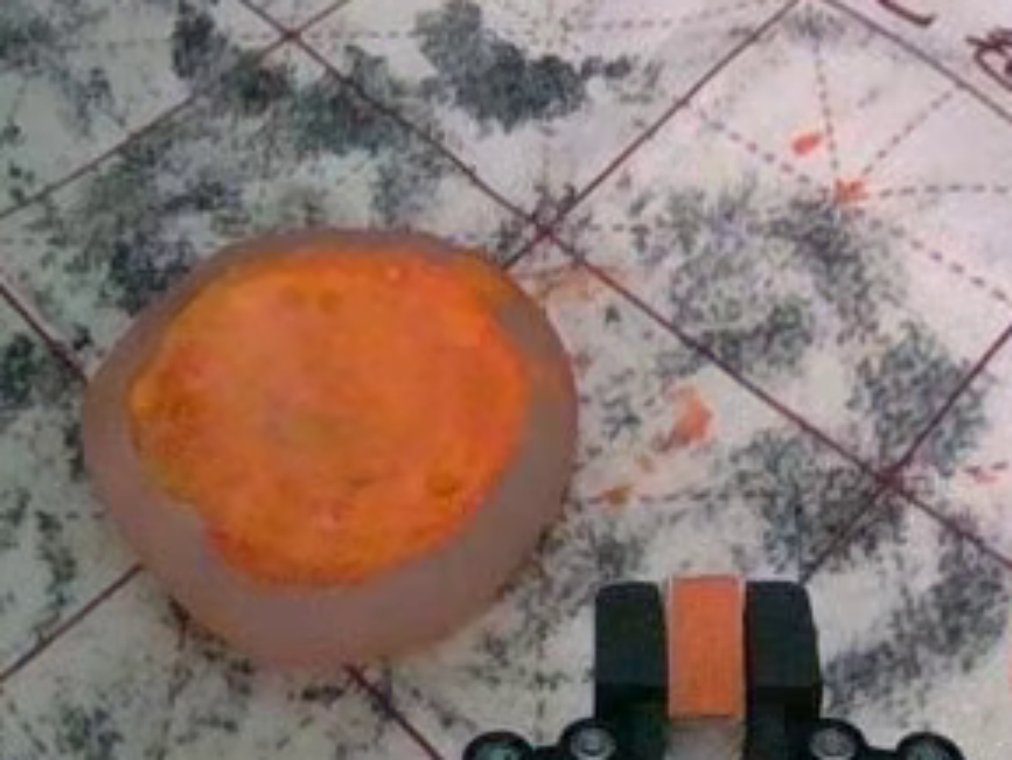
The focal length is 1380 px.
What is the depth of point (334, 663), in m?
0.25
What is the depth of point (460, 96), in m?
0.36
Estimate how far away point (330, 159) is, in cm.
34.4
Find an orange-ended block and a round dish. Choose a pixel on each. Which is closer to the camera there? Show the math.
Orange-ended block: at (702, 604), depth ~ 15.2 cm
Round dish: at (390, 611), depth ~ 25.3 cm
Depths: 15.2 < 25.3
Closer to the camera: orange-ended block
